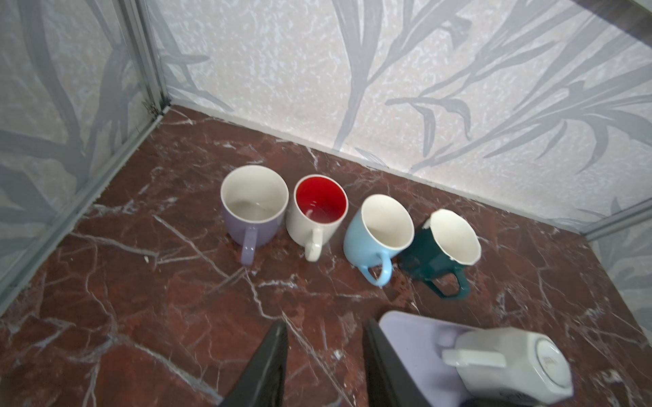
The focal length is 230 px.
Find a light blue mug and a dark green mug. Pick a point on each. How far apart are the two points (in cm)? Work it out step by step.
Light blue mug: at (381, 228), depth ≈ 37.4 cm
Dark green mug: at (422, 260), depth ≈ 35.1 cm
Gap across the image ≈ 7.2 cm
Depth gap = 37.4 - 35.1 = 2.3 cm
Straight-line distance = √(gap across the image² + depth gap²) = √(7.2² + 2.3²) = 7.6 cm
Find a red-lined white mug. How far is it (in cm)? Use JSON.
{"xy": [320, 201], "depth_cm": 38.9}
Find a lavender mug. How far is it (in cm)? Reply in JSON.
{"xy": [254, 194], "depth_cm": 36.4}
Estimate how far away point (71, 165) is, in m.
0.343
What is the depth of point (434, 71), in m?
0.414
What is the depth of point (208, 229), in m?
0.346
